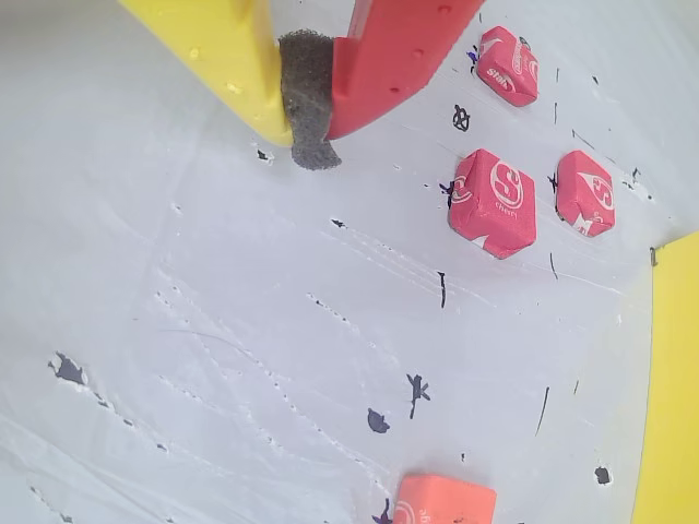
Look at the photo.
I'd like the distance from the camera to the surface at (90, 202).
11.8 cm
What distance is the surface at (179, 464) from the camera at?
11.1 cm
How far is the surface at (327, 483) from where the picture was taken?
13.0 cm
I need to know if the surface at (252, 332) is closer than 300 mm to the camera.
yes
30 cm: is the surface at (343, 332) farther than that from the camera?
no
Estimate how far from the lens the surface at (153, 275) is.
12.1 cm
